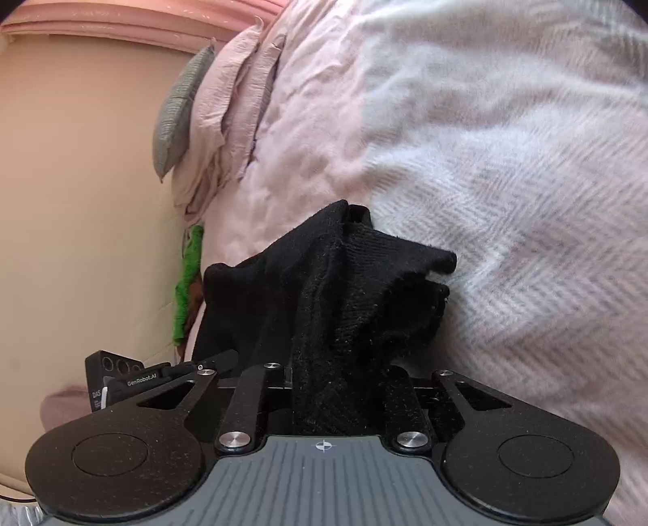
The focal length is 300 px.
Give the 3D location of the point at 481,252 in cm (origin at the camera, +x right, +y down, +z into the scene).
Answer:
(7.6, -1.3, 13.2)

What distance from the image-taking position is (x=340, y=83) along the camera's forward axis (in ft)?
1.086

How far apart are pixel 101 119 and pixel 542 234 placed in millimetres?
1884

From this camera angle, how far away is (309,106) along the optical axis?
39.4 centimetres

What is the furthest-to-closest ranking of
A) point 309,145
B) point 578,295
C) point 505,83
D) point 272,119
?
1. point 272,119
2. point 309,145
3. point 505,83
4. point 578,295

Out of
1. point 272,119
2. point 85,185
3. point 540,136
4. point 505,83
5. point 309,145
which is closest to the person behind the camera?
point 540,136

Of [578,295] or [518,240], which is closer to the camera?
[578,295]

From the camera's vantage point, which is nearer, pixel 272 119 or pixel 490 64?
pixel 490 64

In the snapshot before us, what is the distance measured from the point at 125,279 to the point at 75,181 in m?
0.603

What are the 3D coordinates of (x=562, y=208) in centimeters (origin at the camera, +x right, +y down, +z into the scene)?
(10.3, -3.1, 9.8)

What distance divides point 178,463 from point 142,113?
183.8 centimetres

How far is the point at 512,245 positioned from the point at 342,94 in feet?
0.978

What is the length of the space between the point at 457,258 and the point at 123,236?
1.462 m

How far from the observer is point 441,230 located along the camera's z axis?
0.158 meters

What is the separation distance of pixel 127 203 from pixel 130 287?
41.2cm

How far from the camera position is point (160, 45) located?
123.9 cm

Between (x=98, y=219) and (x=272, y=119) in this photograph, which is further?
(x=98, y=219)

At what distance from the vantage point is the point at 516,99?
0.125 metres

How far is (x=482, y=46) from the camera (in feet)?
0.481

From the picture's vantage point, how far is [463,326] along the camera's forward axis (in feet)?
0.434

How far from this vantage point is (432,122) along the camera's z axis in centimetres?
18.5

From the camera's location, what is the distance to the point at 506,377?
10.9 centimetres

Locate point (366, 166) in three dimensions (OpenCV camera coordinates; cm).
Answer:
(3.6, -9.8, 24.7)
